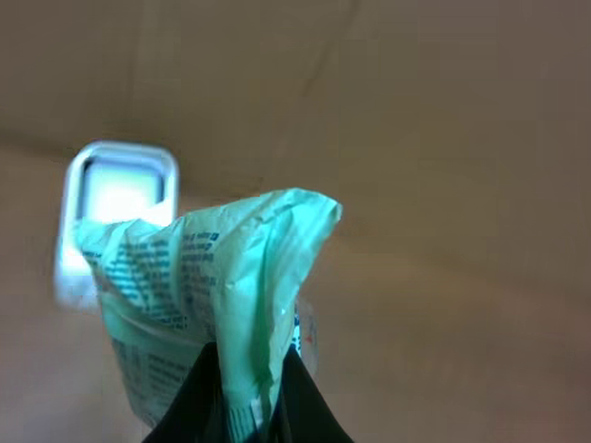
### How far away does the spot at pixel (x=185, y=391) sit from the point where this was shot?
The depth is 0.068 meters.

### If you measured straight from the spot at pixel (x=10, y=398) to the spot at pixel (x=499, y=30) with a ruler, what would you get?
~0.456 meters

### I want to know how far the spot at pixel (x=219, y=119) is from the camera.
Approximately 0.372 meters.

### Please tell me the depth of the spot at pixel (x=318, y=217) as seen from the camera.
It's 0.082 meters away.

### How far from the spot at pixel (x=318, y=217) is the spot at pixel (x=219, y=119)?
Around 0.314 meters.

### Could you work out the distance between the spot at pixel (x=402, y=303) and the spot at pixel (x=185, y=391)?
The distance is about 0.438 meters.

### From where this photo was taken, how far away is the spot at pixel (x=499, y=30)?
It's 0.289 meters away.

